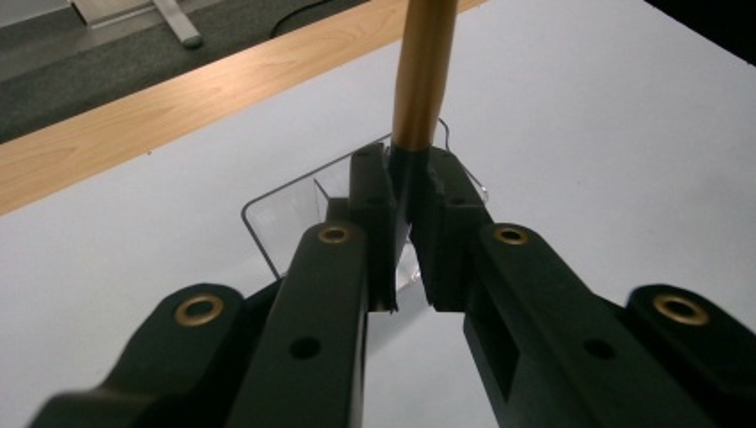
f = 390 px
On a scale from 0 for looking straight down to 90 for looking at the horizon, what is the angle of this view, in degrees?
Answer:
29
